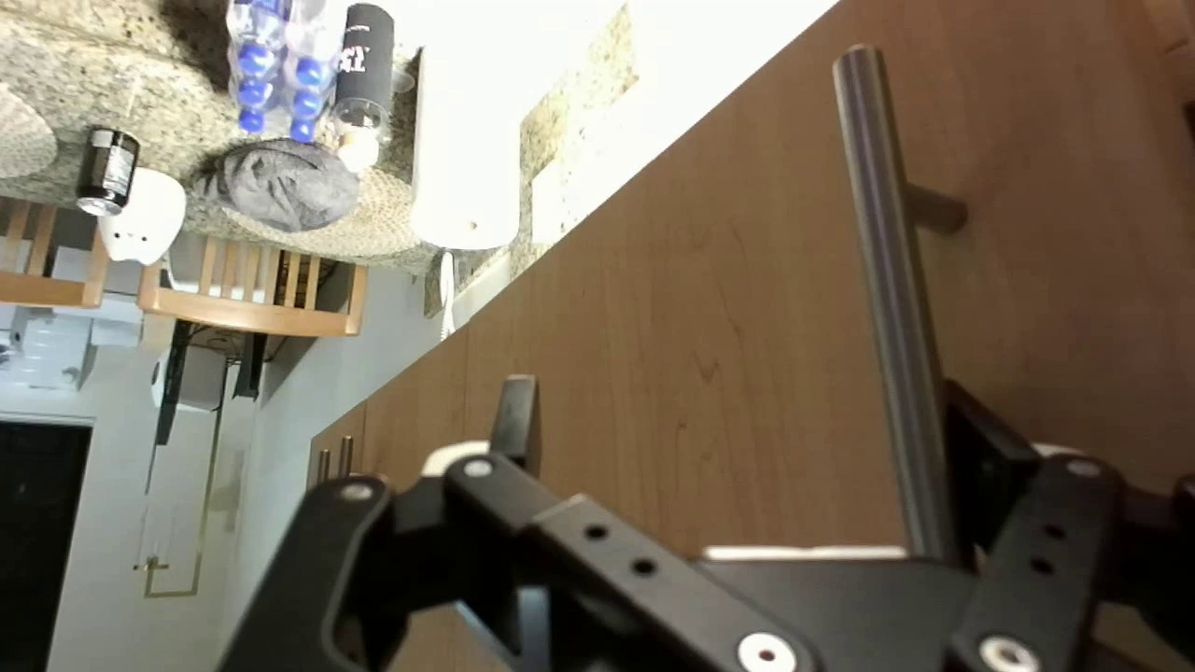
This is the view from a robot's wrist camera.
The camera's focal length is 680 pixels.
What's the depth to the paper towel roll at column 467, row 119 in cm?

99.6

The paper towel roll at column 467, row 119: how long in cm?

29.5

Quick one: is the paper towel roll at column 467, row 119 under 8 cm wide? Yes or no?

no

